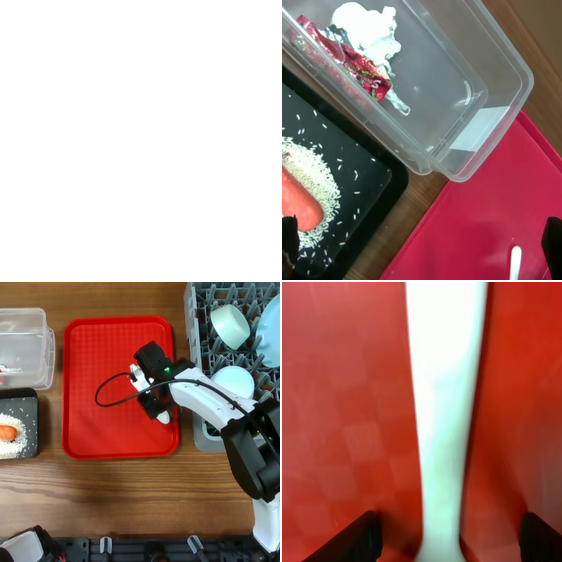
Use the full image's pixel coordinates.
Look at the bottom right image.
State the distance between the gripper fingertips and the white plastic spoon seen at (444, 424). 36mm.
